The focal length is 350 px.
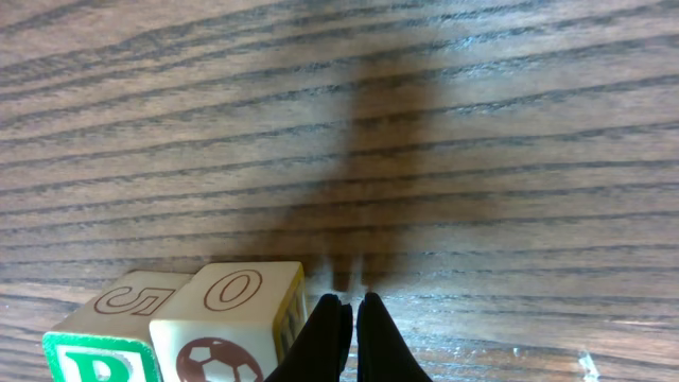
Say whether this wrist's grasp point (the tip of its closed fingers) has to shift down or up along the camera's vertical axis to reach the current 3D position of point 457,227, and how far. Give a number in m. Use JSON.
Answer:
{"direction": "up", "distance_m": 0.024}

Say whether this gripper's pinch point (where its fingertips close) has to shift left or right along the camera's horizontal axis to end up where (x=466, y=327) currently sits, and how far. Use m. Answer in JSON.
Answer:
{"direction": "right", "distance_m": 0.038}

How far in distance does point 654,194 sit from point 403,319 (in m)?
0.073

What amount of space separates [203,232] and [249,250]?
1.5cm

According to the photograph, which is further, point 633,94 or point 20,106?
point 20,106

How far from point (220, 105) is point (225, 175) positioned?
19 mm

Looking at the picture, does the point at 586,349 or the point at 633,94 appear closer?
the point at 633,94

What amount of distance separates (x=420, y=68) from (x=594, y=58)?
39 millimetres

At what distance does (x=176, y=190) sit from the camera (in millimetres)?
101

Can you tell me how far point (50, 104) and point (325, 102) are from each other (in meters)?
0.081

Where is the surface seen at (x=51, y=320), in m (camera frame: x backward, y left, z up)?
(-0.123, 0.104, -0.047)

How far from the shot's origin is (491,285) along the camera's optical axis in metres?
0.098

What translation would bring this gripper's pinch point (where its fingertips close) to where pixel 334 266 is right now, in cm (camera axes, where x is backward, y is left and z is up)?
(-0.7, 0.1, 1.1)

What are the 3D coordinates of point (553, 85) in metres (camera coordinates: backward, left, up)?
(-0.081, -0.050, 0.025)

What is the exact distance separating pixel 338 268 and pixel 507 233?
4.8 cm

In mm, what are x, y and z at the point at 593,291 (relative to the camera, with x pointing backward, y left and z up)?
(-94, -70, -28)

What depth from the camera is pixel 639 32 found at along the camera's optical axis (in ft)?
0.249

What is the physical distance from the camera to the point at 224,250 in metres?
0.105

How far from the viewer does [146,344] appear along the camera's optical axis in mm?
81

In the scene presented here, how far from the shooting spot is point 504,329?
0.332 ft

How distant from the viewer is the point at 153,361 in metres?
0.082

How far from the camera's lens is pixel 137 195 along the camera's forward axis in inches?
4.08

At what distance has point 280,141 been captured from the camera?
93 mm

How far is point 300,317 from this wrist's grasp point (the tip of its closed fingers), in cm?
1.1
